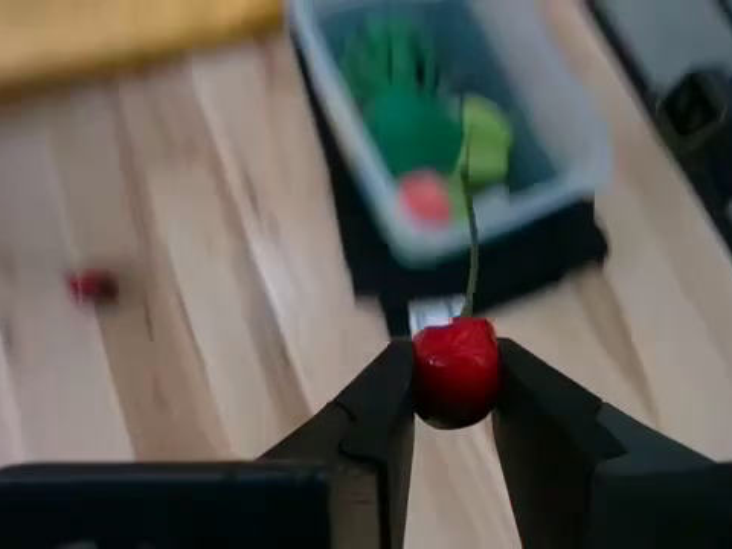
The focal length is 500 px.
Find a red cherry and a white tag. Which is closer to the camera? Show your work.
Red cherry: at (458, 353), depth: about 9.3 cm
White tag: at (430, 311), depth: about 29.6 cm
Compare the depths: 9.3 < 29.6
Answer: red cherry
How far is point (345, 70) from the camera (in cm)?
28.7
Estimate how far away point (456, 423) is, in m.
0.097
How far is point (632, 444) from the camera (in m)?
0.062
